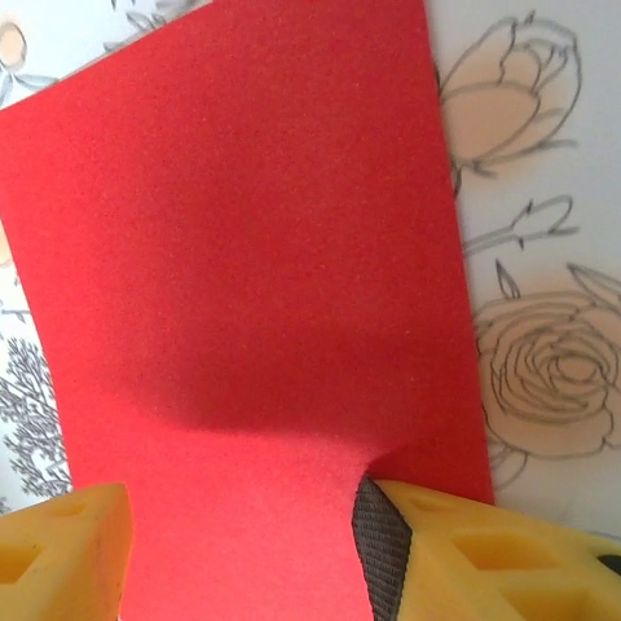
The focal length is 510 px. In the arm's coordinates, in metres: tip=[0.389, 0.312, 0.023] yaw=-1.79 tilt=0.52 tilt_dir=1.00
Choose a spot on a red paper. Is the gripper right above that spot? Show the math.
Red paper: pixel (227, 206)
Spot straight below the gripper: (268, 479)
Offset right in the image ≈ -0.007 m
Offset up in the image ≈ 0.054 m
Image right, in the arm's axes = (cos(yaw), sin(yaw)) = (cos(-1.79), sin(-1.79)) = (-0.217, -0.976)
Image up, in the arm's axes = (-sin(yaw), cos(yaw)) = (0.976, -0.217)
Move = offset right * image right + offset up * image up = -0.007 * (-0.217, -0.976) + 0.054 * (0.976, -0.217) = (0.054, -0.005) m
New position = tip + move = (0.389, 0.312) + (0.054, -0.005) = (0.443, 0.307) m
Distance to move = sqrt(0.054^2 + (-0.005)^2) = 0.054 m
Lined up (within 0.02 m)? 0.054 >= 0.02, so no
